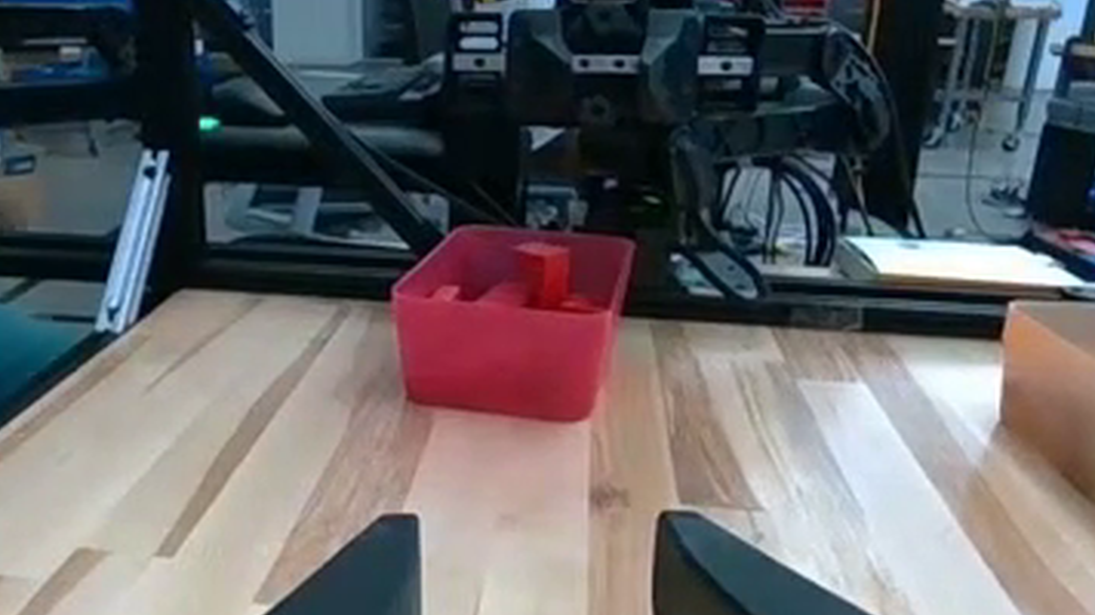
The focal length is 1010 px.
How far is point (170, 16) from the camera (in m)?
0.70
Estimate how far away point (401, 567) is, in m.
0.09
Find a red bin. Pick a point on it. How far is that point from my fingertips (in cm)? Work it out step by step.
Where the fingertips would meet: pixel (530, 560), depth ~ 10.9 cm
Red bin: pixel (512, 336), depth ~ 55.5 cm
Forward = object depth - fingertip depth = 55.5 - 10.9 = 44.6 cm
Right of the fingertips ~ 3.3 cm
Down from the fingertips ~ -4.8 cm
Distance = sqrt(forward**2 + right**2 + down**2) = sqrt(44.6**2 + 3.3**2 + (-4.8)**2) = 45.0 cm
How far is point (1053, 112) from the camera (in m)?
3.48
